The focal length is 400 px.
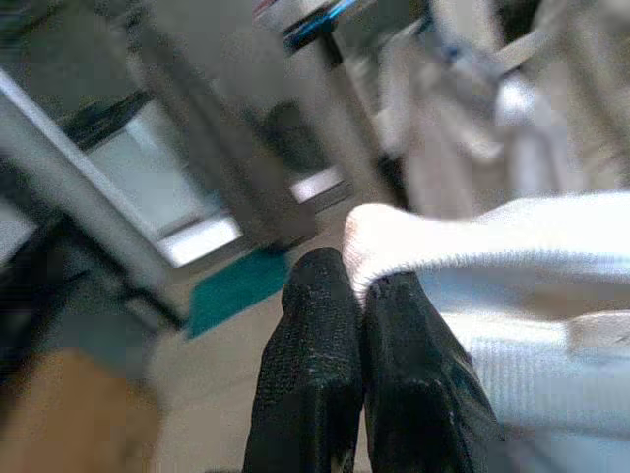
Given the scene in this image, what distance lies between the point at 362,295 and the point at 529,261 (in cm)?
3.6

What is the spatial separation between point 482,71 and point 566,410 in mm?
431

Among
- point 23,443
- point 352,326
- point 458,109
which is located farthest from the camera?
point 23,443

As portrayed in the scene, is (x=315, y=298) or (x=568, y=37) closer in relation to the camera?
(x=315, y=298)

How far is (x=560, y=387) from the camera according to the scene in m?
0.077

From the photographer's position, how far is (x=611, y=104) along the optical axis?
58.3cm

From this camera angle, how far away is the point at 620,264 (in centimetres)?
7.9

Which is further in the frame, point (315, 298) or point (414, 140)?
point (414, 140)

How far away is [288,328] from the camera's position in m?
0.068

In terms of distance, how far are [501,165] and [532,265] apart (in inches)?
17.83

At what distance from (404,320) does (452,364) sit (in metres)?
0.010

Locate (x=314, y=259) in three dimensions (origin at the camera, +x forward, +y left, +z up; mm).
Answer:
(82, 1, -5)

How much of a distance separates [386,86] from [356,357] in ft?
1.576

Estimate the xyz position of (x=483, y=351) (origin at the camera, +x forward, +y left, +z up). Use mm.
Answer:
(85, -36, -25)

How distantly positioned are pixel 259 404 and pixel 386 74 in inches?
19.02

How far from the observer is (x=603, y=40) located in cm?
53.4

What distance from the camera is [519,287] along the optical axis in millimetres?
87

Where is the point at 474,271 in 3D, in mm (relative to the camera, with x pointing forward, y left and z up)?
(84, -34, -8)

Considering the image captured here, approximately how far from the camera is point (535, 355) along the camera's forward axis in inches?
3.20

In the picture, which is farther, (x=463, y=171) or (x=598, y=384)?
(x=463, y=171)

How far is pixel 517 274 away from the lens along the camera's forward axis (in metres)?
0.085

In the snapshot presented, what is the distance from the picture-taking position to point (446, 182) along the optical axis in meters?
0.546

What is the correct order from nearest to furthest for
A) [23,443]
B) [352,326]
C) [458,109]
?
[352,326] < [458,109] < [23,443]
